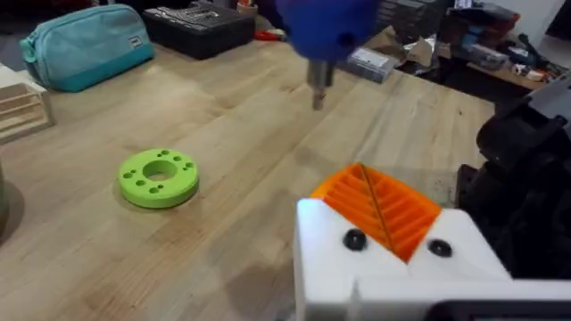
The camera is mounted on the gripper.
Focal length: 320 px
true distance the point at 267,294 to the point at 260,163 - 8in.
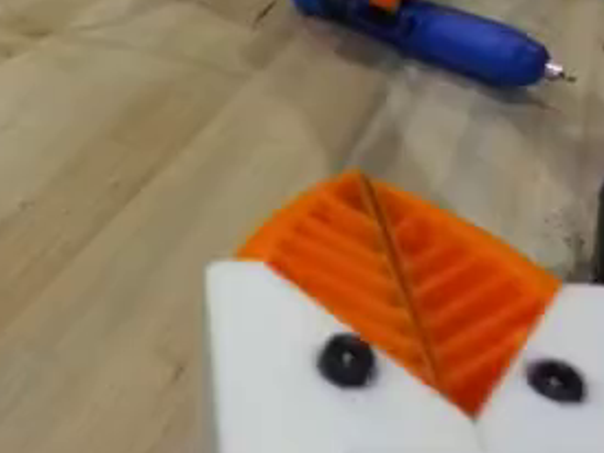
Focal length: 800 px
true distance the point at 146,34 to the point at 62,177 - 7in.
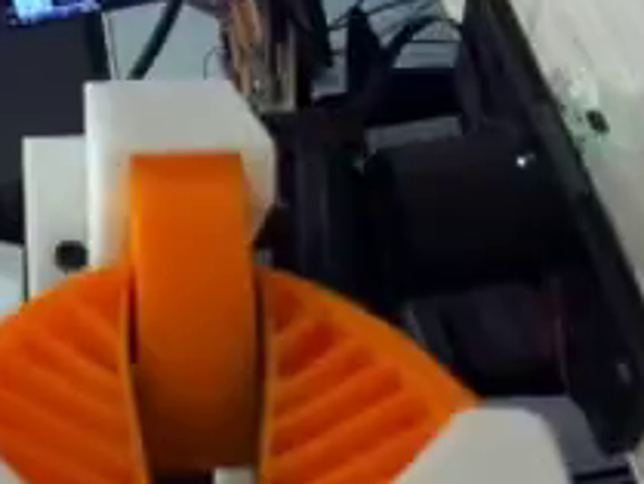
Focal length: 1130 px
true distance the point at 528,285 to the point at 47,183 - 9in.
